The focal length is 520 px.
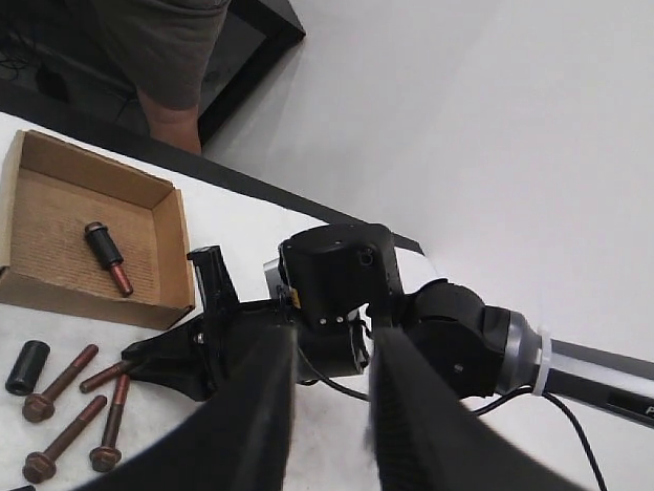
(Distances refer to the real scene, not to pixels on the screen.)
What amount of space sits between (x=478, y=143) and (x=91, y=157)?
737 mm

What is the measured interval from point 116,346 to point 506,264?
2.288ft

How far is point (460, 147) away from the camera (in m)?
1.027

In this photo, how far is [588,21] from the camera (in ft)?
2.866

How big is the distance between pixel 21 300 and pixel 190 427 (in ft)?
1.200

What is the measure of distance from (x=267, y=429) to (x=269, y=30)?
1.520 meters

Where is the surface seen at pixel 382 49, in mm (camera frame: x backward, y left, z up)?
(-1233, -133, 471)

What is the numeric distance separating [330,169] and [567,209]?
1.968 feet

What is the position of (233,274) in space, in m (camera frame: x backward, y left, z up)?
(-0.581, 0.105, -0.032)

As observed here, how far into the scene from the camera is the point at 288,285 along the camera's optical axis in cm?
37.7

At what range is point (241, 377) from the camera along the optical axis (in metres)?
0.092

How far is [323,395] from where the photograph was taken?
56.2 cm

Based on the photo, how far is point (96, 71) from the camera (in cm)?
160.6

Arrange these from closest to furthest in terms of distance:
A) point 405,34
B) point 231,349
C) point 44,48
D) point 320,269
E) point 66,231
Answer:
point 320,269 < point 231,349 < point 66,231 < point 405,34 < point 44,48

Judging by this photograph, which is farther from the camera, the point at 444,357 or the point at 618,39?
the point at 618,39

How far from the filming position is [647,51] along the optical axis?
798 mm

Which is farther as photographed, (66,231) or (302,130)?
(302,130)

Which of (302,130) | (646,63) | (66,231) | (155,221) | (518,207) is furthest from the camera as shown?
(302,130)

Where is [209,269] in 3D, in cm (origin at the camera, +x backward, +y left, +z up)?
(-37.9, 8.6, -1.7)

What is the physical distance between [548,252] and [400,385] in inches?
33.76

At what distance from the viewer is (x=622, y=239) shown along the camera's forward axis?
78.7 cm

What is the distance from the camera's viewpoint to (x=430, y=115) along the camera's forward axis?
109.3cm

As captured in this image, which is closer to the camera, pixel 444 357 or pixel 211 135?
pixel 444 357
